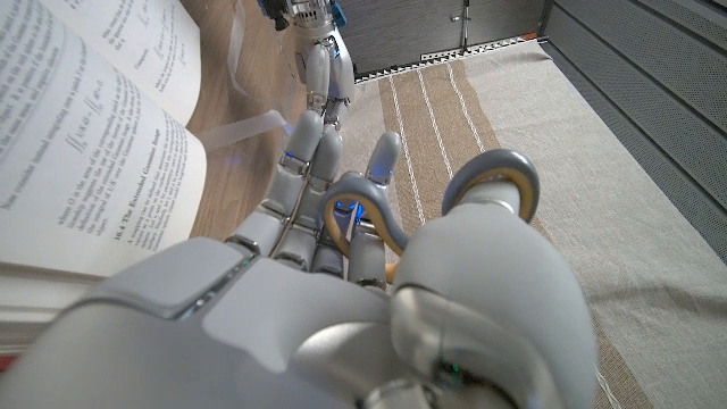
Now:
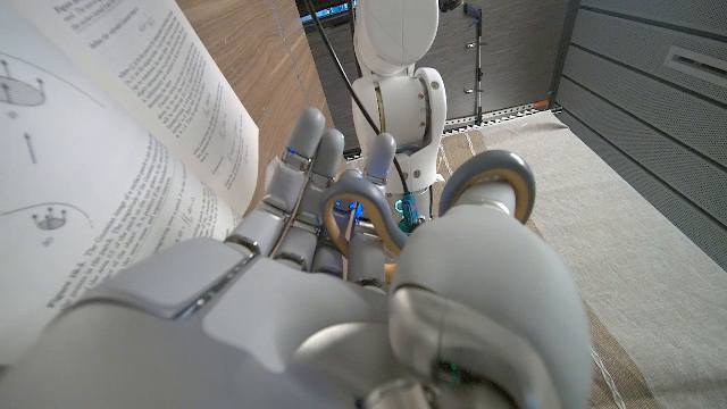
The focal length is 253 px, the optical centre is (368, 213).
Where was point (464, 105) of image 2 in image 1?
[449, 35]
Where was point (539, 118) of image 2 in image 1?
[523, 48]
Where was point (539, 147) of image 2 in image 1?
[520, 79]
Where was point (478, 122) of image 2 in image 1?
[462, 52]
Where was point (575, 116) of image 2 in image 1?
[560, 51]
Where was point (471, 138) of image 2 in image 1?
[453, 68]
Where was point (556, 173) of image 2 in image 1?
[533, 107]
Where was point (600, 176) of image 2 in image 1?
[575, 110]
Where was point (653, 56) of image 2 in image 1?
out of view
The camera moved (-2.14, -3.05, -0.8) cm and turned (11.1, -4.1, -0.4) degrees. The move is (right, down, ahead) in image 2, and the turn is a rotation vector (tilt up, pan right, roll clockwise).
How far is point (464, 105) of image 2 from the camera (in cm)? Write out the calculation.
Same point in image 1: (449, 35)
Lens distortion: small, but non-square pixels can throw off triangulation
Depth: about 212.1 cm
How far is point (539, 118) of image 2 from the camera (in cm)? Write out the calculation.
Same point in image 1: (523, 48)
Lens distortion: small, but non-square pixels can throw off triangulation
Depth: about 100.8 cm
